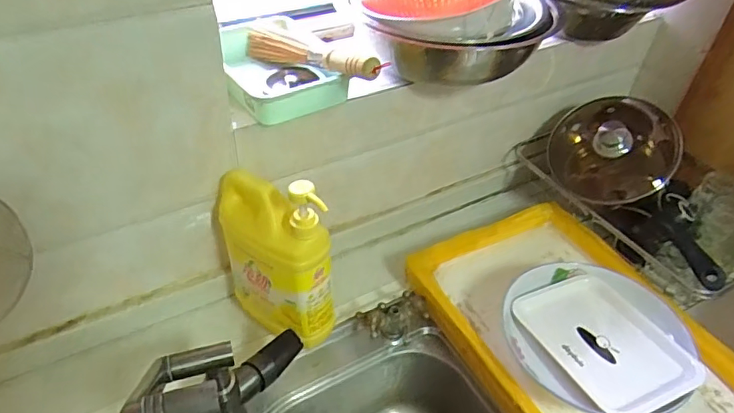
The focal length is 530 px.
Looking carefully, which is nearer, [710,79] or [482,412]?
[482,412]

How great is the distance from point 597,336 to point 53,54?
0.66 m

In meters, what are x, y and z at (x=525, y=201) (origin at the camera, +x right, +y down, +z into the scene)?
(0.279, -0.009, 0.932)

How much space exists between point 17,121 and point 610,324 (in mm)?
687

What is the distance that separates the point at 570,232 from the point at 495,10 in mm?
381

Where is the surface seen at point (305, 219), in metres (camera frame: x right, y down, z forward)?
(-0.067, 0.014, 0.571)

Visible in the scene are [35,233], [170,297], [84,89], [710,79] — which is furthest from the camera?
[710,79]

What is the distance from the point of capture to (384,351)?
0.73 m

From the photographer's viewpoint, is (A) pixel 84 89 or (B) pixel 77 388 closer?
(A) pixel 84 89

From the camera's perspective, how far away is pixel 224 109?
591 millimetres

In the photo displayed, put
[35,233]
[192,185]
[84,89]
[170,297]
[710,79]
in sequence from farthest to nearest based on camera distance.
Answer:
1. [710,79]
2. [170,297]
3. [192,185]
4. [35,233]
5. [84,89]

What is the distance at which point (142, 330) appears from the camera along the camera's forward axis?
0.70 m

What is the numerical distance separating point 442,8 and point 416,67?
0.09m

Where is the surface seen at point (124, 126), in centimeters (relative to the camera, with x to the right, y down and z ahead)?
(-25.0, -8.2, 54.3)

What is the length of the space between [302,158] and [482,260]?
32.3 cm

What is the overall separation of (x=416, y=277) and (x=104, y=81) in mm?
455

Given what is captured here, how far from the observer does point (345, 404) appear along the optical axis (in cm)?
73.6

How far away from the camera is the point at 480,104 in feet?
2.60

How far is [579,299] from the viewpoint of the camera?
0.68 m

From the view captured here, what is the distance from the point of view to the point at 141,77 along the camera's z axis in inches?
20.63

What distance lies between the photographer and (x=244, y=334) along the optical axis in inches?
28.17

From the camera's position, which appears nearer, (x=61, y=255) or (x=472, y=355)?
(x=61, y=255)

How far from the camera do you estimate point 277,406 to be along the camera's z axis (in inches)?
25.71
